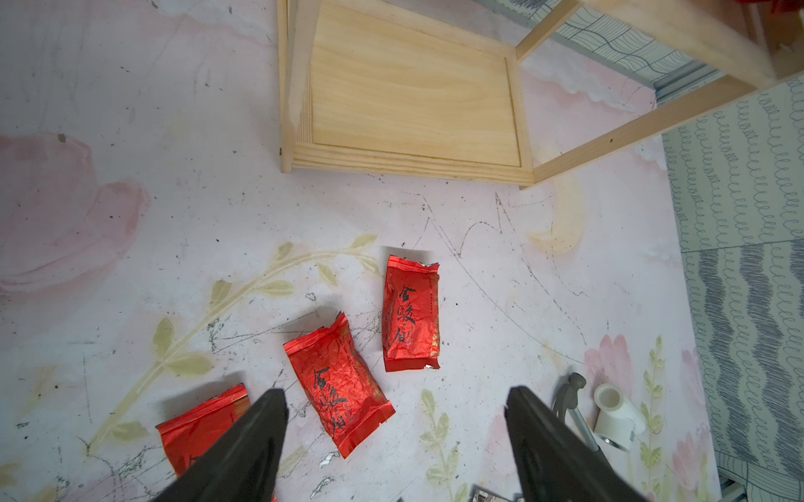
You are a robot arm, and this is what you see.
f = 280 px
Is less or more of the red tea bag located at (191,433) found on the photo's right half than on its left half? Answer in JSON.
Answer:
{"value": "less"}
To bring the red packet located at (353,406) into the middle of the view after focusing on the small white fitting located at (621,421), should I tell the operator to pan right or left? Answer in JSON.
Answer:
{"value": "left"}
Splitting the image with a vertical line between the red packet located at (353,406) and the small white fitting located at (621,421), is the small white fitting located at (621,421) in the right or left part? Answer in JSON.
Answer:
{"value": "right"}
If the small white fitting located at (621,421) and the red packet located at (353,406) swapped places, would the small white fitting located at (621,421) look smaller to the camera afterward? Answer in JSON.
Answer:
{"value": "no"}
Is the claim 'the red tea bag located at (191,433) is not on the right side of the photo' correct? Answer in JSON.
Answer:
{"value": "yes"}
